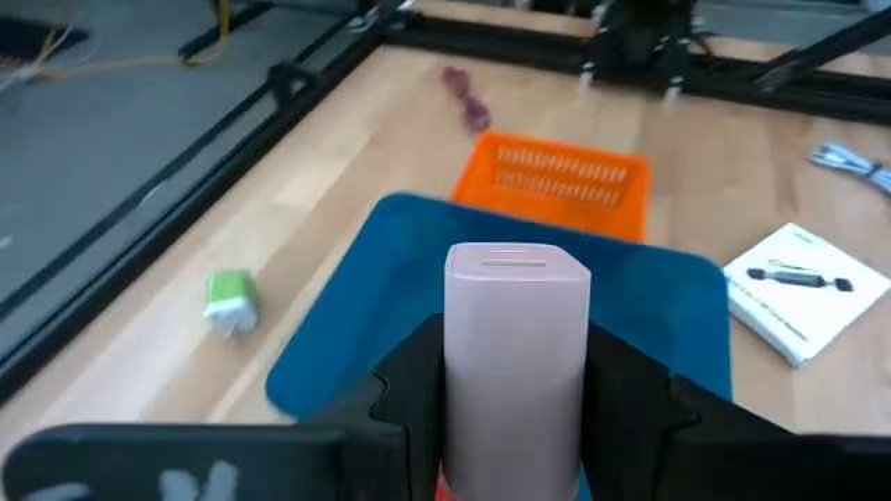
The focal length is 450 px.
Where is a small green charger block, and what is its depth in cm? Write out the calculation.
Location: (230, 308)
Endpoints: (231, 269), (231, 333)
Span in the image = 333 - 269 = 64 px
True span ≈ 5.0 cm
Distance from the camera = focal length * true span / span in the image = 450 * 5.0 / 64 = 35.2 cm
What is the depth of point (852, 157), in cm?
45.6
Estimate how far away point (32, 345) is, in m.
0.33
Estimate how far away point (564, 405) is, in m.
0.08
